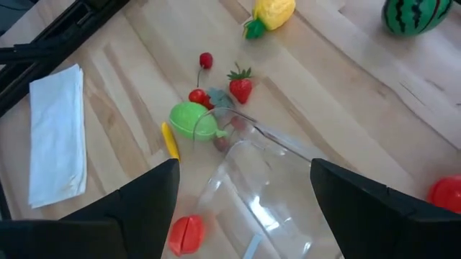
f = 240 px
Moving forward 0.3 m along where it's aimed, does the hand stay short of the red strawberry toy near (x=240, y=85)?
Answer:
no
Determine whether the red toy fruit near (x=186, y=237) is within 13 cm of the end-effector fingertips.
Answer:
no
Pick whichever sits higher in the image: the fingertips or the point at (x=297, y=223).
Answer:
the fingertips
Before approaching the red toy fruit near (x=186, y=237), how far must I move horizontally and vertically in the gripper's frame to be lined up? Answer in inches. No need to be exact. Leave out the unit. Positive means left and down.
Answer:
(2, 6)
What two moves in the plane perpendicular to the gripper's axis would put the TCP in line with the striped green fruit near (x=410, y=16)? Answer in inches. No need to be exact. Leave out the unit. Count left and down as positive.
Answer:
(-7, -3)
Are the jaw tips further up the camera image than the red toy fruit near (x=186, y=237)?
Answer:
yes
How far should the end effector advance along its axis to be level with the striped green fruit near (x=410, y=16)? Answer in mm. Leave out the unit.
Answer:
185
